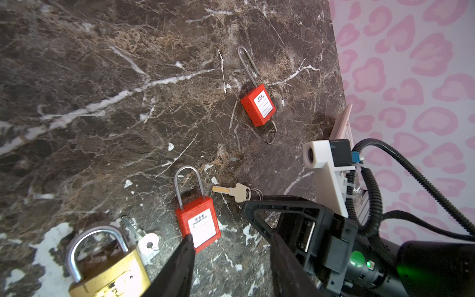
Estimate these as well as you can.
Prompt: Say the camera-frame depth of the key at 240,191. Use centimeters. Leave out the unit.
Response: 22.7

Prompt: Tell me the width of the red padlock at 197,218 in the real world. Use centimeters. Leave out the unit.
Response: 4.0

